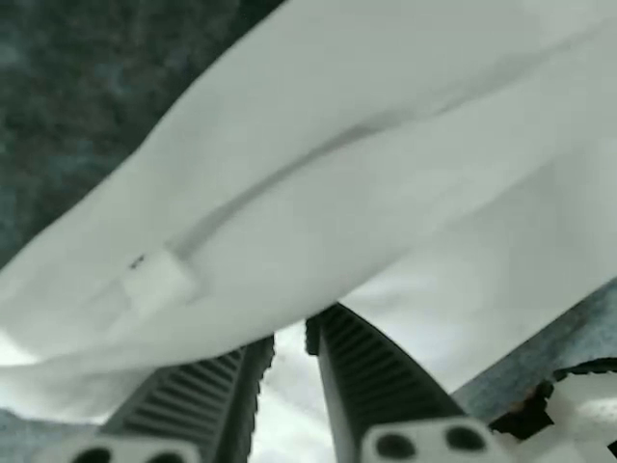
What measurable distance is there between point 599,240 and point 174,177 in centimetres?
13.8

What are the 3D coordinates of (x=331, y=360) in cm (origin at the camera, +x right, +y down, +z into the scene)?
(0.7, 3.8, 12.9)

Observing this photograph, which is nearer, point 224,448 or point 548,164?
point 224,448

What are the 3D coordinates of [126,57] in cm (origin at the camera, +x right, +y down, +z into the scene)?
(-3.3, -3.2, 8.0)

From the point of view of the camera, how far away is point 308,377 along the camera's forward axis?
14.4 centimetres

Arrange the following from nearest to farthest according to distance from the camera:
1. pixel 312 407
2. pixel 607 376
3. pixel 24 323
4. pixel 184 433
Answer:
1. pixel 184 433
2. pixel 24 323
3. pixel 312 407
4. pixel 607 376

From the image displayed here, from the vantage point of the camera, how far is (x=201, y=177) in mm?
119

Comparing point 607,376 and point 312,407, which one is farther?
point 607,376

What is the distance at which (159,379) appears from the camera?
0.118 metres

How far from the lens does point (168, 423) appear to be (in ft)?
0.339

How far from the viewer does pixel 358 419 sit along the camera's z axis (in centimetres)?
10.7

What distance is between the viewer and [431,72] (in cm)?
12.5

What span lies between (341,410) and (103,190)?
80 mm

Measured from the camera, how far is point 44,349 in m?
0.126

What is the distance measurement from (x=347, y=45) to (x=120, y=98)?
6.1 centimetres

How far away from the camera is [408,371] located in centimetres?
11.9

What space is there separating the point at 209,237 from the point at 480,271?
3.33 inches

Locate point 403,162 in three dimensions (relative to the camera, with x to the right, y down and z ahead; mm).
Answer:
(30, -22, 136)

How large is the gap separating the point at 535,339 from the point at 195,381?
137 millimetres

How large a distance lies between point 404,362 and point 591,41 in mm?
112

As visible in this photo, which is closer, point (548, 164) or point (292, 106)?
point (292, 106)

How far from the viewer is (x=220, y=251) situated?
13.2cm

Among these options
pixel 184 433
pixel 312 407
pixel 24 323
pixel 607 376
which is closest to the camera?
pixel 184 433
